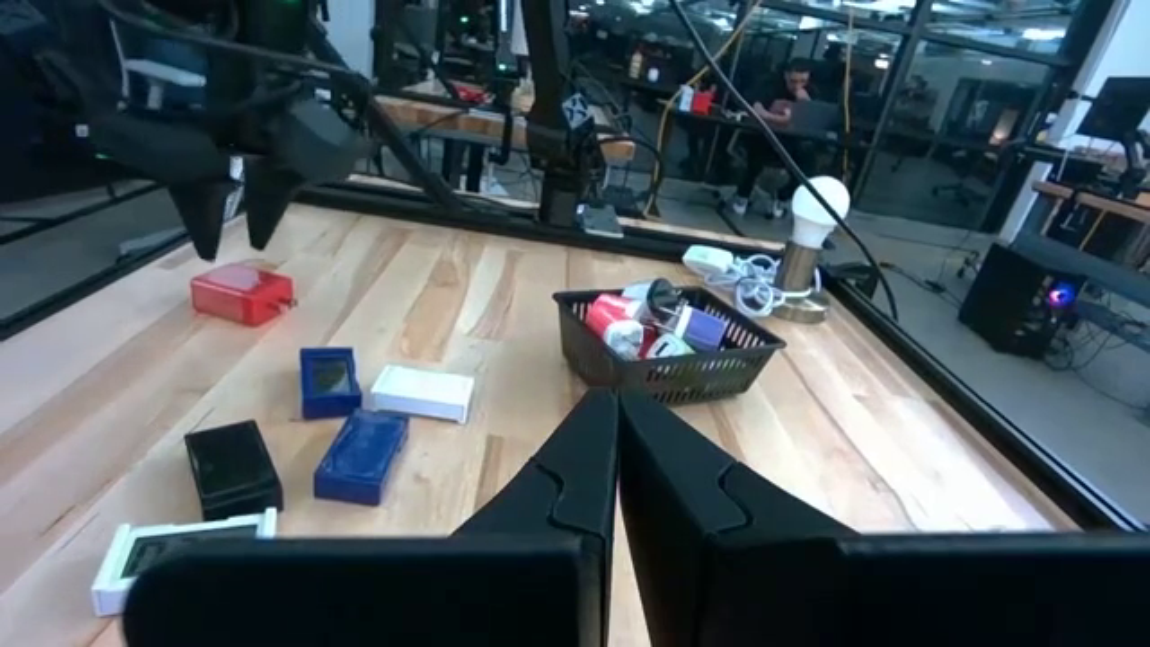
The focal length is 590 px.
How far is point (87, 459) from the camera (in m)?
0.300
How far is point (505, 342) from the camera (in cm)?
49.5
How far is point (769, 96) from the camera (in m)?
4.105
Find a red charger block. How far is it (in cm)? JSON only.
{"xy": [241, 293], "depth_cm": 43.7}
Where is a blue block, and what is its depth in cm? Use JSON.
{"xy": [353, 468], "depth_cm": 30.6}
